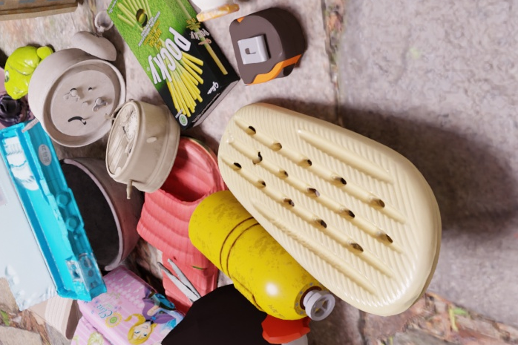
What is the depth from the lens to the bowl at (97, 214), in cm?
83.6
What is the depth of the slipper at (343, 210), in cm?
54.9
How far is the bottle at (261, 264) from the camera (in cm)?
61.9
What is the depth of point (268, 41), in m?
0.543
